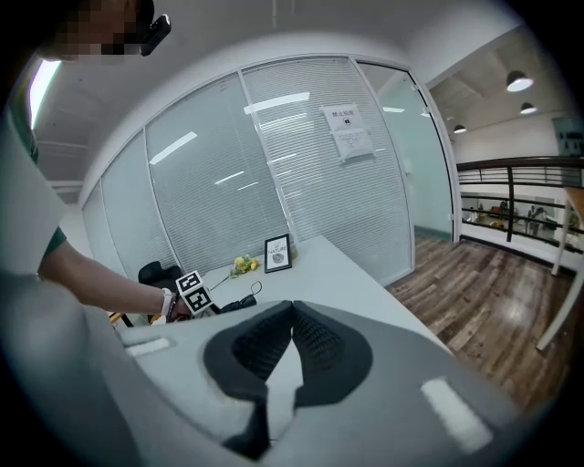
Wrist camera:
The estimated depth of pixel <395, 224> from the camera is 110.7 centimeters.
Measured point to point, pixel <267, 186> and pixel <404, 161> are 130.0 centimeters apart.
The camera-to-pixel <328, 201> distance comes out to 103.9 centimeters.
